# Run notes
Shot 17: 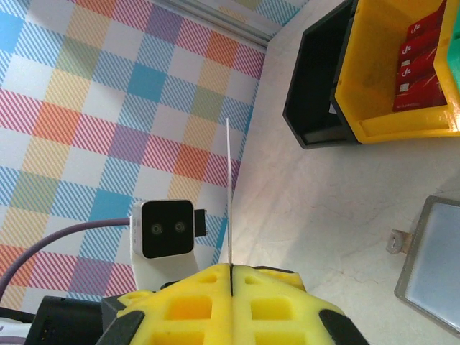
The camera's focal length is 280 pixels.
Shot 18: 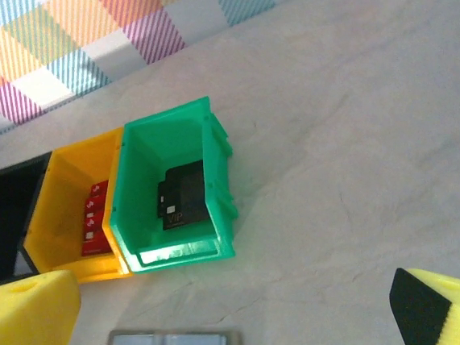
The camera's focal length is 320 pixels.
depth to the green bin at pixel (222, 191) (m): 0.325
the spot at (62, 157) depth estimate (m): 0.434
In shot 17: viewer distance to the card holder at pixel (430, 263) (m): 0.249
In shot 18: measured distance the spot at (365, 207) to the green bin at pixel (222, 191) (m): 0.148
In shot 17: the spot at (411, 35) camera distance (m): 0.330
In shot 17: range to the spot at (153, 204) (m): 0.203
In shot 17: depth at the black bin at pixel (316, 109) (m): 0.440
